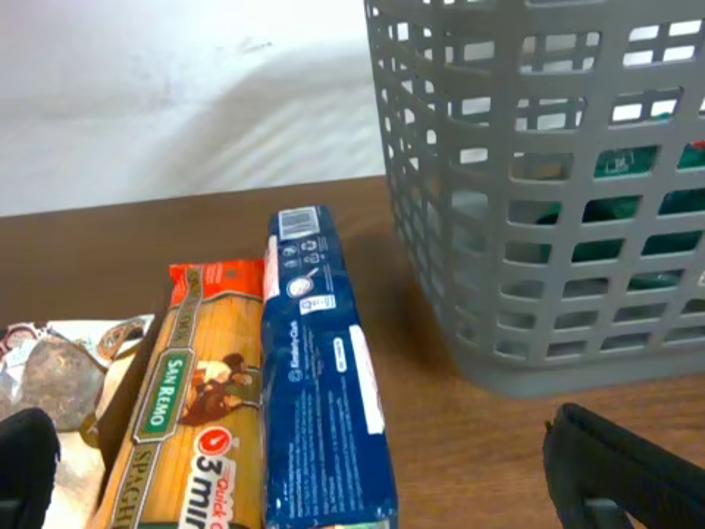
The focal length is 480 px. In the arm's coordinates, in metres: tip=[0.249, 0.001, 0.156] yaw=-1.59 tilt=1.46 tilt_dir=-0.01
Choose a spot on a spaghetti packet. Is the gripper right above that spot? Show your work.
Spaghetti packet: pixel (190, 428)
Going straight down, the gripper lands: below the image
Error right in the image ≈ -0.086 m
Error up in the image ≈ 0.119 m
Image right, in the arm's axes = (cos(yaw), sin(yaw)) = (cos(-1.59), sin(-1.59)) = (-0.019, -1.000)
Image up, in the arm's axes = (-sin(yaw), cos(yaw)) = (1.000, -0.019)
Move = error right × image right + error up × image up = -0.086 × (-0.019, -1.000) + 0.119 × (1.000, -0.019) = (0.121, 0.084) m
New position = tip + move = (0.249, 0.001) + (0.121, 0.084) = (0.370, 0.085) m
Length of the move = √(0.121² + 0.084²) = 0.147 m
Lined up (within 0.02 m)? 0.147 ≥ 0.02, so no
